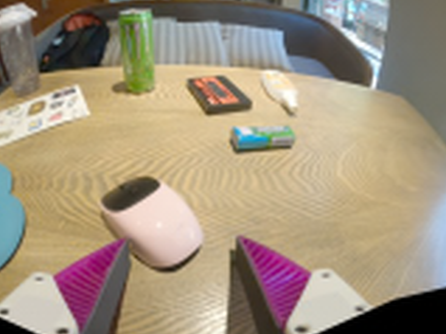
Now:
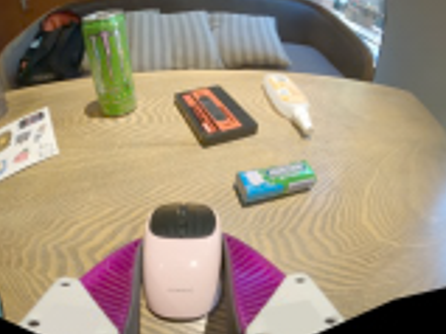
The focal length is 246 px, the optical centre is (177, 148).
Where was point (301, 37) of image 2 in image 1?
[307, 51]
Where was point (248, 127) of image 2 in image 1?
[244, 103]
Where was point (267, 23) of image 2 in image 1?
[275, 37]
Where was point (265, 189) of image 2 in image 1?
[252, 139]
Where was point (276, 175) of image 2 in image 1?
[262, 131]
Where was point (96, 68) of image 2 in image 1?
[127, 52]
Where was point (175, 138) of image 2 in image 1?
[185, 109]
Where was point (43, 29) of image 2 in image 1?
[65, 28]
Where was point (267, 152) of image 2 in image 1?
[258, 122]
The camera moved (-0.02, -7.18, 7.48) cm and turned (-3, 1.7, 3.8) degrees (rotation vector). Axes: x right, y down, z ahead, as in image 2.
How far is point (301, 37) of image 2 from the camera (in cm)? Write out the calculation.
Match in image 1: (307, 51)
Lens distortion: too large to triangulate
Depth by eye: about 116.7 cm
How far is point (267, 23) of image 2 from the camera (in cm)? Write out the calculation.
Match in image 1: (275, 37)
Lens distortion: too large to triangulate
Depth by eye: about 107.8 cm
